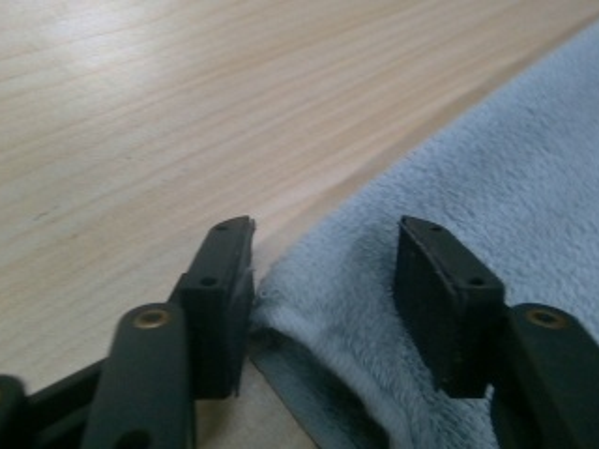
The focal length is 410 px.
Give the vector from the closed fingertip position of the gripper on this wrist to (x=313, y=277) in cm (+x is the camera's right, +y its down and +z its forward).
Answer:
(-0.3, 0.5, -1.9)

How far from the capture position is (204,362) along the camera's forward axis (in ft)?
0.23

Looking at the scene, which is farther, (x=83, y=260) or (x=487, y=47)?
(x=487, y=47)

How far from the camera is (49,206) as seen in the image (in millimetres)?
114

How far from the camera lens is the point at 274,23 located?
178mm

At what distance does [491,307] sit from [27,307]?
0.347 ft

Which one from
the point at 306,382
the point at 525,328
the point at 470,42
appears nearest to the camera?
the point at 525,328

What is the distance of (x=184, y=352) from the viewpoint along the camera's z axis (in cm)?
5.9

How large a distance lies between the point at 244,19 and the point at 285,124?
0.06 meters

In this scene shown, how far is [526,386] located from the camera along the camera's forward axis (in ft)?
0.19

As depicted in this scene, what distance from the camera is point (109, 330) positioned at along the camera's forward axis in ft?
0.33

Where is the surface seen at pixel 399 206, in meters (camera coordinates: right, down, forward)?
(0.029, -0.005, 0.118)

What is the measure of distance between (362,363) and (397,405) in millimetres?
11

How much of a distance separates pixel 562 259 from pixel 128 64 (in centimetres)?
16.1

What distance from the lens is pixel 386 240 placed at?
11.0 centimetres

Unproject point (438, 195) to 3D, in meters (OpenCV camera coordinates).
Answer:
(0.043, -0.009, 0.126)

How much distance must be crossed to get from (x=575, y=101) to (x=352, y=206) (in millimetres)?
136

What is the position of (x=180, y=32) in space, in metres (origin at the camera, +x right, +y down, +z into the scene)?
(-0.048, -0.078, 0.163)

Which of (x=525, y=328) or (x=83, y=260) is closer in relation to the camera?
(x=525, y=328)

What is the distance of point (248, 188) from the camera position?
0.13 meters

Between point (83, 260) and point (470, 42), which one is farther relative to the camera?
point (470, 42)

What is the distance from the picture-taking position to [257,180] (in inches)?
5.25

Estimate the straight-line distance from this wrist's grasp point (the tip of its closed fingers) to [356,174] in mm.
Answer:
42

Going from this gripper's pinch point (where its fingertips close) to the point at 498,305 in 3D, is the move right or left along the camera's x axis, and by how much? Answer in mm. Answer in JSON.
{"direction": "right", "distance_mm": 29}

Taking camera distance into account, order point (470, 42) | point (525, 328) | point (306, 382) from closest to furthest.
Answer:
point (525, 328), point (306, 382), point (470, 42)

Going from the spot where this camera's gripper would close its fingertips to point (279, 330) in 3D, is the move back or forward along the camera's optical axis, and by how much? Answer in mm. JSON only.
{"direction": "back", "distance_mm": 25}

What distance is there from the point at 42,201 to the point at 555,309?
12.8 cm
